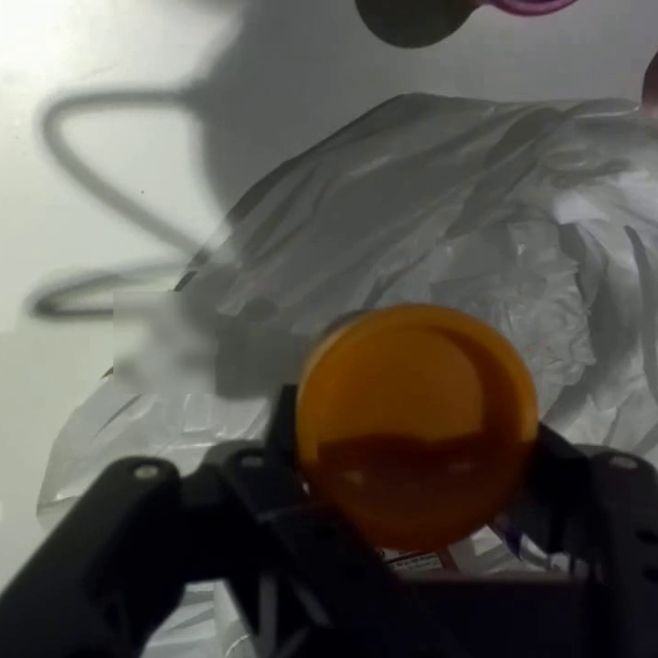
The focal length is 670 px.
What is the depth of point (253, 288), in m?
0.249
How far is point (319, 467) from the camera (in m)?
0.134
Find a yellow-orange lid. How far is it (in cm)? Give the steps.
Pixel: (417, 430)
Edge pixels: (417, 304), (417, 552)
Size in the image = 552 - 304 = 248 px
True size ≈ 5.0 cm
Distance = focal length * true size / size in the image = 670 * 5.0 / 248 = 13.5 cm
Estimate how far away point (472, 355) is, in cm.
13.7
